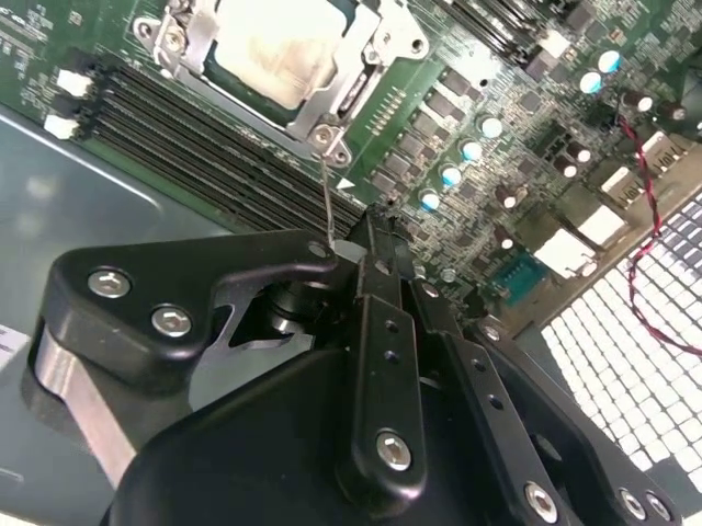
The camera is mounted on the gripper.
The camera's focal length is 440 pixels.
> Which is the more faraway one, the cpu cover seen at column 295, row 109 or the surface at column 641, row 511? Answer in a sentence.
When the cpu cover seen at column 295, row 109 and the surface at column 641, row 511 are compared by camera distance, the farther is the cpu cover seen at column 295, row 109.
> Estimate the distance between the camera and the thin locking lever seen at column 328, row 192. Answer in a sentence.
Along the camera's viewing axis, the thin locking lever seen at column 328, row 192 is 20.5 cm out.
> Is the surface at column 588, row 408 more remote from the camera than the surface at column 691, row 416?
Yes.
